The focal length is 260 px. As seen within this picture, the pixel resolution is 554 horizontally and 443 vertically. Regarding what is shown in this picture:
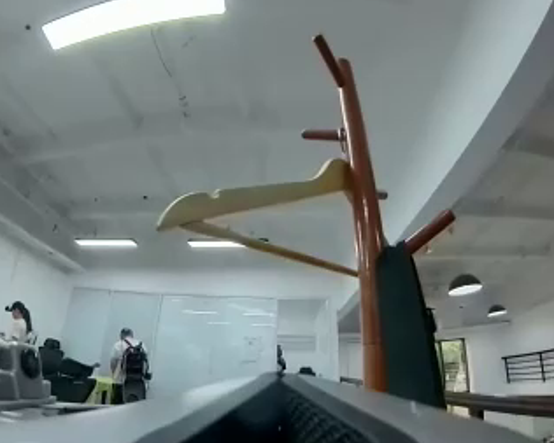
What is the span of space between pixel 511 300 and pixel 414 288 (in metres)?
6.989

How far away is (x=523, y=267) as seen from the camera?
4451mm

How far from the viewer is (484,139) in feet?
3.463

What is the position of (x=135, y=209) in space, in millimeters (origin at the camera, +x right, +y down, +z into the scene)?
(-2468, -246, 4350)

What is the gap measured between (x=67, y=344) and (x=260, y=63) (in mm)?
5728

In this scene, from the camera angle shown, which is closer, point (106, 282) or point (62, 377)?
point (62, 377)

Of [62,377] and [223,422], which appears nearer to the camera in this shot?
[223,422]

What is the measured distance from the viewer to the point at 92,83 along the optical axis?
2.452 meters

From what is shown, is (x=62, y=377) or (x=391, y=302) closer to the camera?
(x=391, y=302)

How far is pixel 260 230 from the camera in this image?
184.44 inches

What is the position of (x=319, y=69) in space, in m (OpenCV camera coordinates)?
(0.406, -1.484, 2.391)

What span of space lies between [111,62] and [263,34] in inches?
61.31

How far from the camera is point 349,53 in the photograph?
2.200 metres

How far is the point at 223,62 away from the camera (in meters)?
2.379

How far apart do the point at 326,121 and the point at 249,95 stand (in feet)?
2.983

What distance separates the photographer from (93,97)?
2613 millimetres

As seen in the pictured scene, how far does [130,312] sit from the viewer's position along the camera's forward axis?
440.8 cm

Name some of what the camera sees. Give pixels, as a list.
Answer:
- pale wooden hanger (256, 202)
